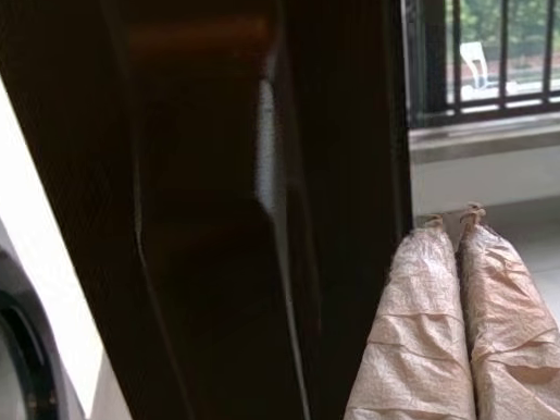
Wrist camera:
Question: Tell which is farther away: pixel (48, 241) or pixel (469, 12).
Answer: pixel (469, 12)

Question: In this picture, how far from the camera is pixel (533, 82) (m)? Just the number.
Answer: 1.84

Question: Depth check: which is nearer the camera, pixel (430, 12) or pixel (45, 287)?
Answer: pixel (45, 287)

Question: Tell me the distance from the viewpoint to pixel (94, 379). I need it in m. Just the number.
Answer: 1.51

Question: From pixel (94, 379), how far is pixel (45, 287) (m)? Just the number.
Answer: 0.26

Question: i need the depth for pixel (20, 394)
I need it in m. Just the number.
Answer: 1.10

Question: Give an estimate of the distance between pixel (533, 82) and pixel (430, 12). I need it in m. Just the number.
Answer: 0.35

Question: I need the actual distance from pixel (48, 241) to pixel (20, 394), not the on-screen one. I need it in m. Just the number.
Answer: 0.39

